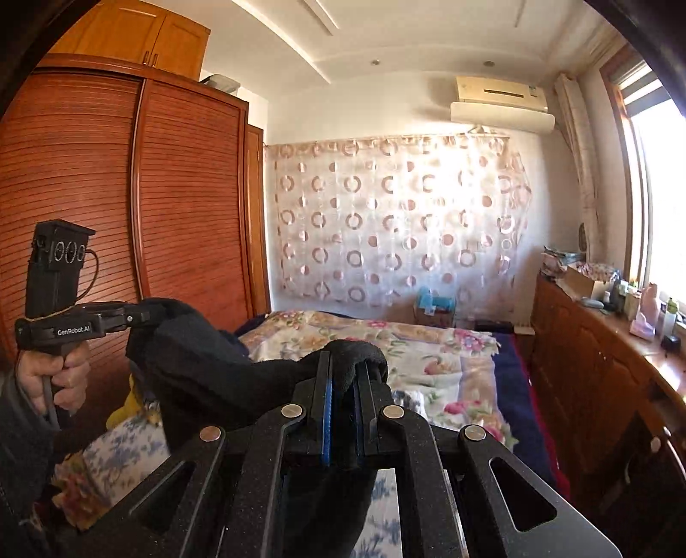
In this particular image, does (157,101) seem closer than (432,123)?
Yes

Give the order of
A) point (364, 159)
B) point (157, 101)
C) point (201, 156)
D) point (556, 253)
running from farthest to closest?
point (364, 159)
point (556, 253)
point (201, 156)
point (157, 101)

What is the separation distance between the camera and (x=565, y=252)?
1.406 metres

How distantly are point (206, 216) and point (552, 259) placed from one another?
2.250 m

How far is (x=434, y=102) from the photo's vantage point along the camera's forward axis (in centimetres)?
165.3

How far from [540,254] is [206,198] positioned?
2316mm

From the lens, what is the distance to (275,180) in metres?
2.155

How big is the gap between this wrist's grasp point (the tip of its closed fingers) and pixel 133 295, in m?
1.127

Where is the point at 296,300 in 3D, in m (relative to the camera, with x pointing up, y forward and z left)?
(-0.076, 2.346, 0.399)

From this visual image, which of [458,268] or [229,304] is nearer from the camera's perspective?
[229,304]

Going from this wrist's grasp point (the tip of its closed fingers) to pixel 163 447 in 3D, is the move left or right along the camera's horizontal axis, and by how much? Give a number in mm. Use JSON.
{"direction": "left", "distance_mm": 371}

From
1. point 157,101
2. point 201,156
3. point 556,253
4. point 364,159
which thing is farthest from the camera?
point 364,159

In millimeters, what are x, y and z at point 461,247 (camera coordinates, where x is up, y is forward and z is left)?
(337, 1876, -896)

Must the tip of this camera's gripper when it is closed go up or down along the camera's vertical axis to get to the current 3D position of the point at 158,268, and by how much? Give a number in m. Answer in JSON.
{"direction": "up", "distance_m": 0.139}

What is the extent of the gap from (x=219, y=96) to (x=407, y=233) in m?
1.610

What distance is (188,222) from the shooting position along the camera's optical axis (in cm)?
113.2

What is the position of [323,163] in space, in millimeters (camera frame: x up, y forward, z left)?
(1034, 2012, 151)

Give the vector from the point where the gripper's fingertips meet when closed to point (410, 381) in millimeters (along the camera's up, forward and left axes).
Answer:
(-346, 955, -294)

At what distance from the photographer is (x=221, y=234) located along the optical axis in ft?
4.563

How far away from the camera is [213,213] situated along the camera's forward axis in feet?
4.263

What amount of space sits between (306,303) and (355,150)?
4.398ft

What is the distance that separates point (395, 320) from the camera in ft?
7.032

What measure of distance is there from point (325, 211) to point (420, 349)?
52.08 inches

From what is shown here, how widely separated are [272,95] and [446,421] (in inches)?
107.63

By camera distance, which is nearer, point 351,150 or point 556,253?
point 556,253

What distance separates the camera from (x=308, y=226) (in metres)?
2.167

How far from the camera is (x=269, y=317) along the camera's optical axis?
1704mm
